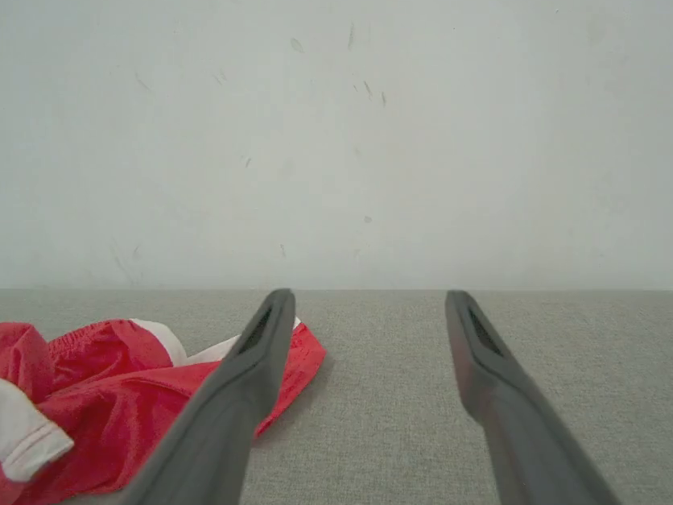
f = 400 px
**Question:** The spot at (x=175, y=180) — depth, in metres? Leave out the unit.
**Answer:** 0.544

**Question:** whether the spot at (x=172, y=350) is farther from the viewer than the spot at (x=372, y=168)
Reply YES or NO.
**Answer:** NO

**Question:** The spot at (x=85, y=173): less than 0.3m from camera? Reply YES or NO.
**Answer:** NO

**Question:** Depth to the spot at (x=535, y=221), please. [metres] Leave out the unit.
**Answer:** 0.486

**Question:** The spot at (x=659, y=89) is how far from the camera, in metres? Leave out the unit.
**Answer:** 0.402

